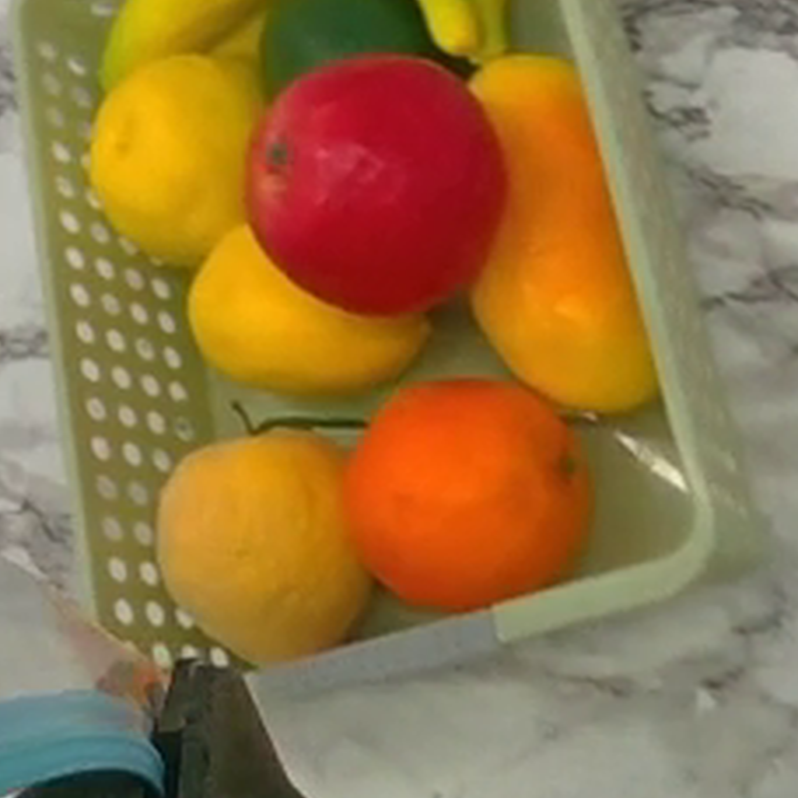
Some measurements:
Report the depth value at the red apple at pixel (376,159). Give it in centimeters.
The distance between the lens and the red apple at pixel (376,159) is 38.0 cm.

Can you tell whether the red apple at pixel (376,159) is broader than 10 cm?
nope

